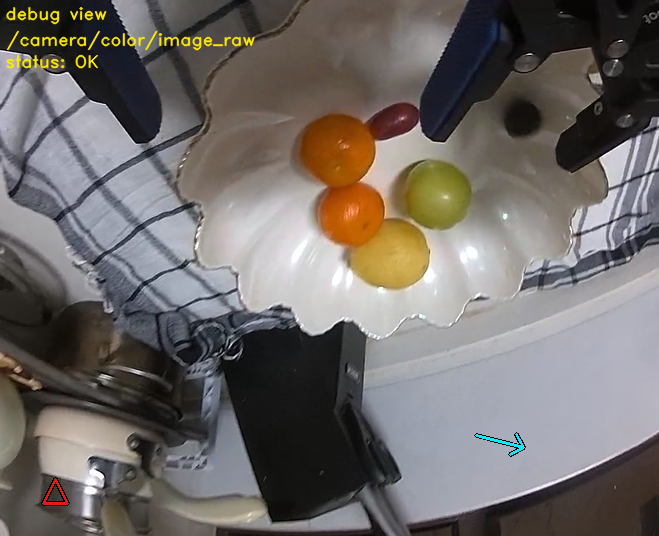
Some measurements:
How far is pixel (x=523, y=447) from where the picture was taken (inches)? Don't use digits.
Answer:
fourteen inches
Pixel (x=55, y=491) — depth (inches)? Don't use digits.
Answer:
ten inches
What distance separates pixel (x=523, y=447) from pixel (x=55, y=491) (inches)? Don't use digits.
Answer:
twenty-one inches
